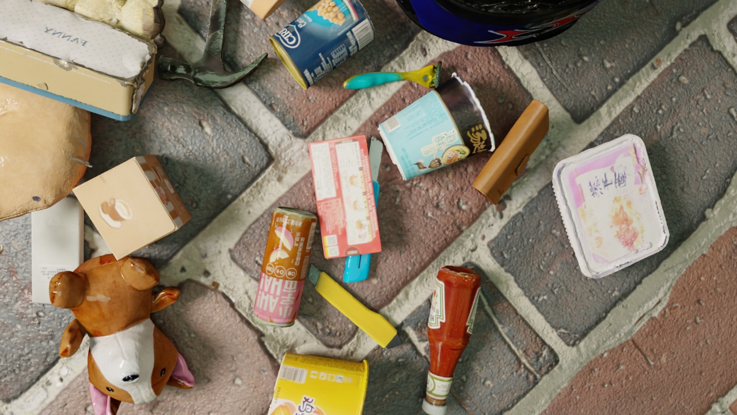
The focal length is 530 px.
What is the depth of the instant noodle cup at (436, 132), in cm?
67.2
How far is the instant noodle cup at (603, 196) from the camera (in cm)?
74.1
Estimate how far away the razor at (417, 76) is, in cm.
68.7
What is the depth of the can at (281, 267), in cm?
67.9
